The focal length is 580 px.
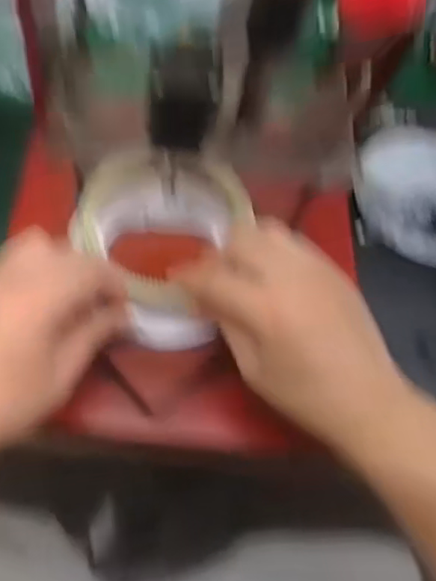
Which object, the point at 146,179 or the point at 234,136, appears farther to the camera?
the point at 146,179

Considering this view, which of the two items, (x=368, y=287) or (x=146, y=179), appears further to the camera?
(x=368, y=287)

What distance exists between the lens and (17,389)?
0.31 metres

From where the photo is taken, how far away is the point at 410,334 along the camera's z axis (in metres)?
0.54

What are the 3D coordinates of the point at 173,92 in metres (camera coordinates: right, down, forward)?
(-0.026, -0.111, 0.315)

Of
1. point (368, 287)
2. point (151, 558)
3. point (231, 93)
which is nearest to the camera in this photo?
point (231, 93)

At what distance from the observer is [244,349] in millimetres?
370

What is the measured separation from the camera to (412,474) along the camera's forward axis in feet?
1.13

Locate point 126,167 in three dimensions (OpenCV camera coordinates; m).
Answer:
(-0.069, -0.093, 0.422)

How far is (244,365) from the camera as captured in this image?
37.3 cm

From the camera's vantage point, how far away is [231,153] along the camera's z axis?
39.3cm

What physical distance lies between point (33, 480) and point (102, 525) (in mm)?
184

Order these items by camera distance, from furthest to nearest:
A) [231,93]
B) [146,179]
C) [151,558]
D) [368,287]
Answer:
[151,558] → [368,287] → [146,179] → [231,93]

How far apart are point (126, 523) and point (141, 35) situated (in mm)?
672

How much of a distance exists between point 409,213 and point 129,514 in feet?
1.92

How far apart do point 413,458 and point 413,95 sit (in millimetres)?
433

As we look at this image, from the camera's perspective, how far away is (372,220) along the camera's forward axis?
1.883 ft

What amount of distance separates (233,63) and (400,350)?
0.31 m

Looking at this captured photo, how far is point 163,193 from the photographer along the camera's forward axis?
17.26 inches

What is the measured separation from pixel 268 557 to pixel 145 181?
18.62 inches

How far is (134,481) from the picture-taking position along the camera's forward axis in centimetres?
88.0

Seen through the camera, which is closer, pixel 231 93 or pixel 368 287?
pixel 231 93

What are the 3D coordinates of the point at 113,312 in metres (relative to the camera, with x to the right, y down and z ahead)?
(-0.068, 0.013, 0.365)
